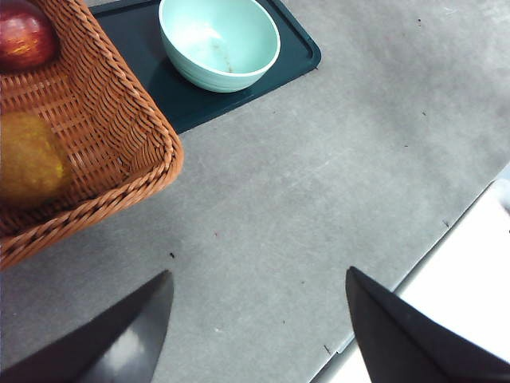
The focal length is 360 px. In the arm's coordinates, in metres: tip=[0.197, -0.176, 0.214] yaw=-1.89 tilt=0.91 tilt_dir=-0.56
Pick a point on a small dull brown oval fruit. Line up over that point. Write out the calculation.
Small dull brown oval fruit: at (28, 159)
Going straight down, the gripper lands at: (190, 345)
Offset right in the picture ≈ -0.127 m
Offset up in the picture ≈ 0.103 m
Picture right, in the arm's axes = (cos(yaw), sin(yaw)) = (cos(-1.89), sin(-1.89)) = (-0.314, -0.949)
Picture up, in the arm's axes = (-sin(yaw), cos(yaw)) = (0.949, -0.314)
Move = offset right × picture right + offset up × picture up = -0.127 × (-0.314, -0.949) + 0.103 × (0.949, -0.314) = (0.138, 0.088) m
New position = tip + move = (0.197, -0.176) + (0.138, 0.088) = (0.335, -0.088) m
Length of the move = √(0.138² + 0.088²) = 0.164 m
Lined up to begin with (within 0.02 m)? 0.164 ≥ 0.02, so no
